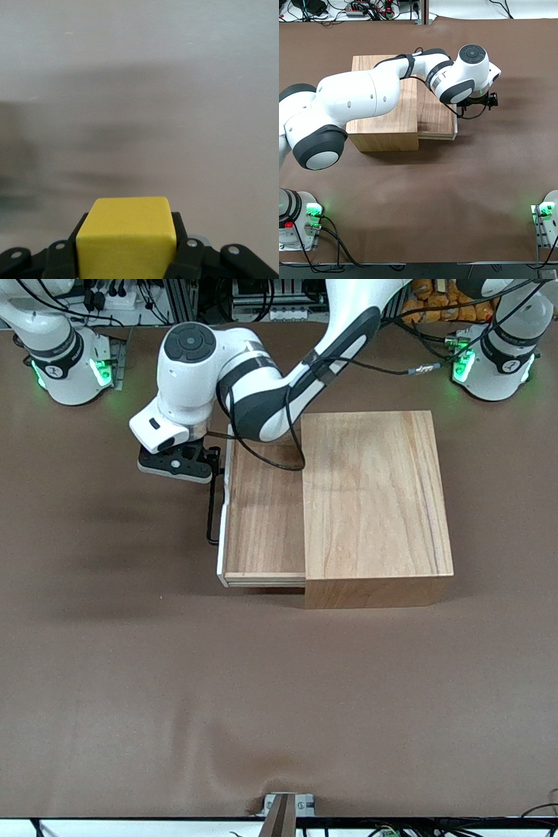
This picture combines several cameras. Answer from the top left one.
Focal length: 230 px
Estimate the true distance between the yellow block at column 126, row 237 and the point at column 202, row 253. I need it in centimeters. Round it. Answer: About 4 centimetres.
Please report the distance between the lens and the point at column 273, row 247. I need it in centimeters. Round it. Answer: About 52 centimetres.
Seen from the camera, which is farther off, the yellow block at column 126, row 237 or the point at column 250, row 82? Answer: The point at column 250, row 82.
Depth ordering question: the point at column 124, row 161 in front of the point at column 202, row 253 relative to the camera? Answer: No.
